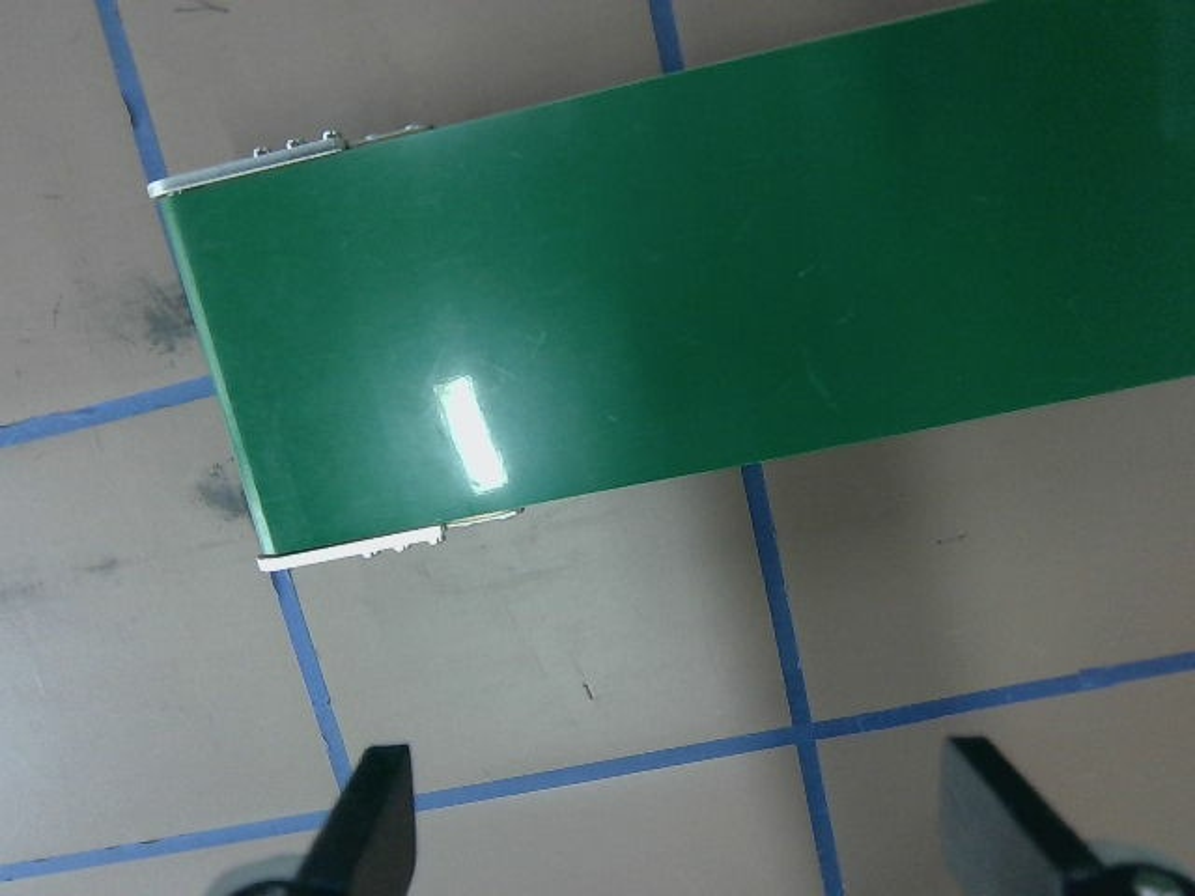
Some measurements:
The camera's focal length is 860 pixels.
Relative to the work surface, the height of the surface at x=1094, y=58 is 6.4 cm.
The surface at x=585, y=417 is 6.9 cm above the work surface.
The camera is 40.6 cm above the work surface.
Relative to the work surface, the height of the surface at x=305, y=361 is 6.9 cm.
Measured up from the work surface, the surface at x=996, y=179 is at 6.5 cm.
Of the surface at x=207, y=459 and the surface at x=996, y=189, the surface at x=996, y=189 is higher.
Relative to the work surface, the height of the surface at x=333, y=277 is 6.9 cm.
